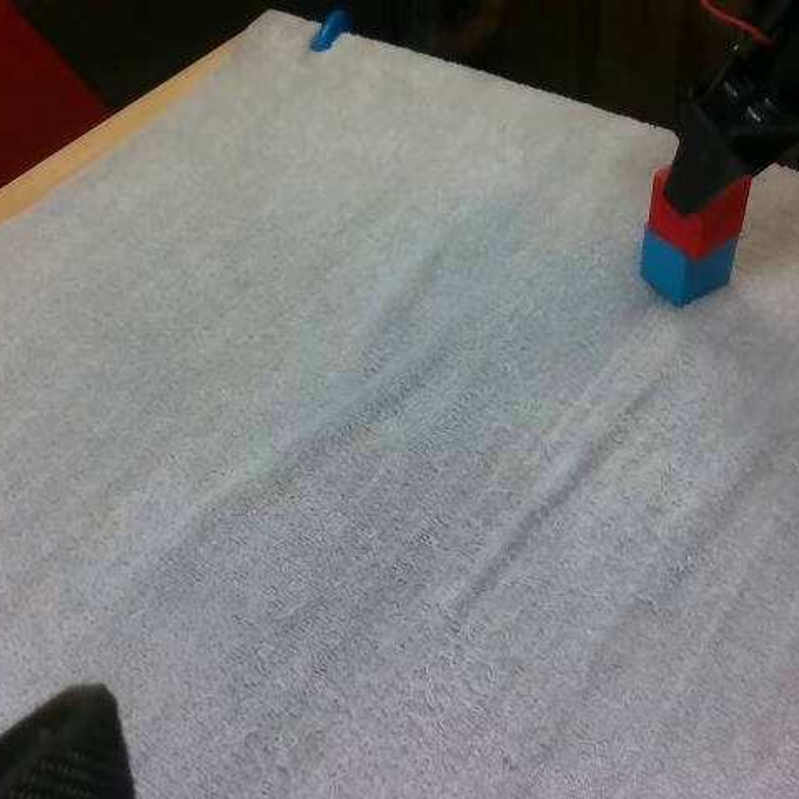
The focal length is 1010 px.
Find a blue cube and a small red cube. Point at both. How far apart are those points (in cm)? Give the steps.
Blue cube: pixel (683, 278), depth ~ 56.5 cm
Small red cube: pixel (701, 232), depth ~ 54.7 cm
Difference in the image plane ~ 2.3 cm
Depth difference = 56.5 - 54.7 = 1.8 cm
Straight-line distance = sqrt(difference in the image plane**2 + depth difference**2) = sqrt(2.3**2 + 1.8**2) = 2.9 cm
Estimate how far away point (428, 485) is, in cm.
50.6
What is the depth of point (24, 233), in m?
0.653
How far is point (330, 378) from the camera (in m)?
0.566
